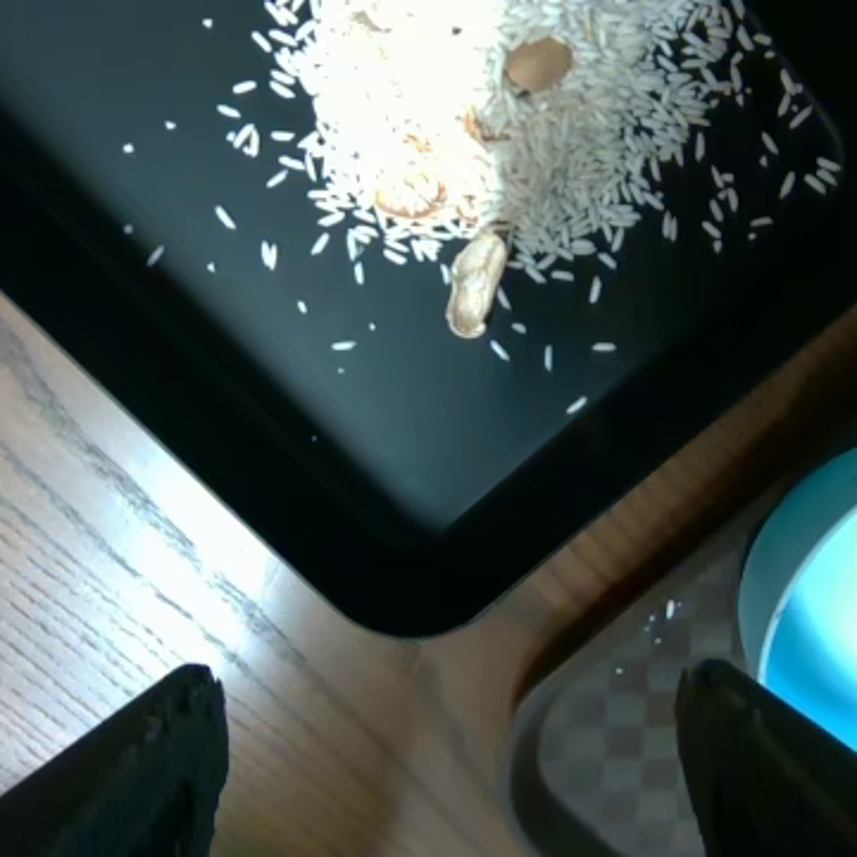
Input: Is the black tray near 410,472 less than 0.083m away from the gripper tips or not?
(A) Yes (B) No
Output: B
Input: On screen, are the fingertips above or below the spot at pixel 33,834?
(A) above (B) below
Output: A
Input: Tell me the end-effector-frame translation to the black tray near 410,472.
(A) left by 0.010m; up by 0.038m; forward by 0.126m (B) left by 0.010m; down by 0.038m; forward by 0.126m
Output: B
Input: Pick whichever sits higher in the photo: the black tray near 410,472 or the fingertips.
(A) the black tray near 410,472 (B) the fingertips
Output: A
